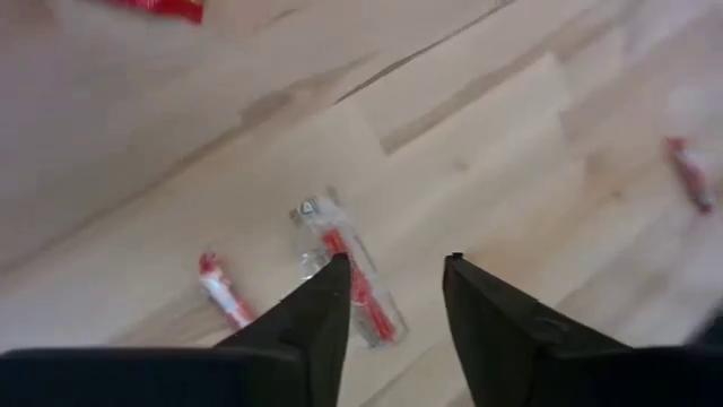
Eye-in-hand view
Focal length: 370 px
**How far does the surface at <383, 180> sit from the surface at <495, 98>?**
101 millimeters

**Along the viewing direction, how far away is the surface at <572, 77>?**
278 millimeters

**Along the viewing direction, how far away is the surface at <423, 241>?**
246 millimeters

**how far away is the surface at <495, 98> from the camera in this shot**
255 millimeters

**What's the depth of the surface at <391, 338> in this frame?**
246 millimeters

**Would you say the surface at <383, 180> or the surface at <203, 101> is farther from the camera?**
the surface at <383, 180>

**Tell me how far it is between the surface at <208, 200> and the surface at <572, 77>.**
274 millimeters

